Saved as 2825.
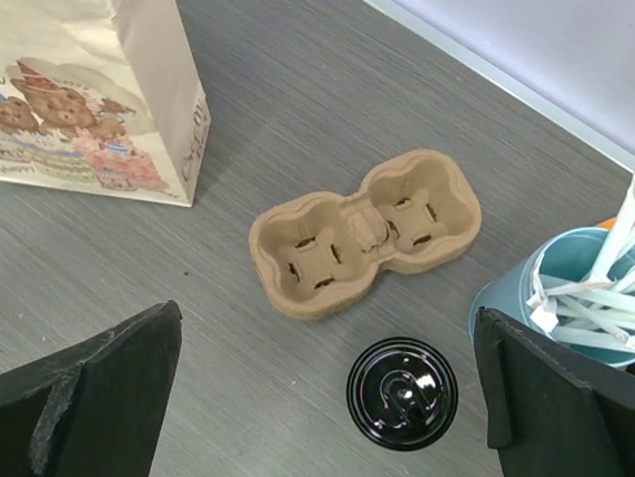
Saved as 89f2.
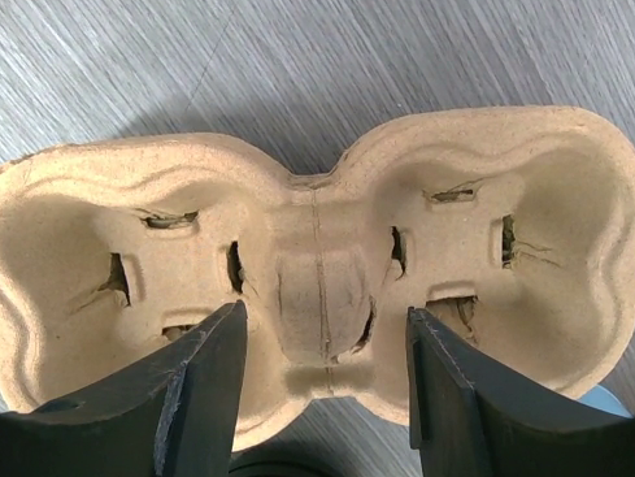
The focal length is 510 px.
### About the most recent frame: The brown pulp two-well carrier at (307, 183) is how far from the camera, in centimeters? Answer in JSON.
{"answer_cm": 16.5}

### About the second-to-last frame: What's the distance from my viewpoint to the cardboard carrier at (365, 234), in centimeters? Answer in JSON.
{"answer_cm": 45.9}

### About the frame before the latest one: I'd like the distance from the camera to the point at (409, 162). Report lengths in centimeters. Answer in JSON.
{"answer_cm": 49.2}

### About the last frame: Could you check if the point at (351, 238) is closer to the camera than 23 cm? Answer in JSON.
{"answer": true}

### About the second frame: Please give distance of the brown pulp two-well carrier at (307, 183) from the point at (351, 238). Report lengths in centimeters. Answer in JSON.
{"answer_cm": 2.4}

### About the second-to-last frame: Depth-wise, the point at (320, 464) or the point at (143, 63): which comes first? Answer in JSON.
{"answer": "point at (143, 63)"}

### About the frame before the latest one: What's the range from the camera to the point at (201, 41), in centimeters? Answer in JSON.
{"answer_cm": 61.7}

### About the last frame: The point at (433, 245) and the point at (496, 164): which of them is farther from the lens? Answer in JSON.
{"answer": "point at (433, 245)"}

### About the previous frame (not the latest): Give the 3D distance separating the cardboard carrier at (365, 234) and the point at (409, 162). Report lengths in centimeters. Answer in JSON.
{"answer_cm": 9.0}

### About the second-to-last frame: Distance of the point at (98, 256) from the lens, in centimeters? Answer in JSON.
{"answer_cm": 53.0}

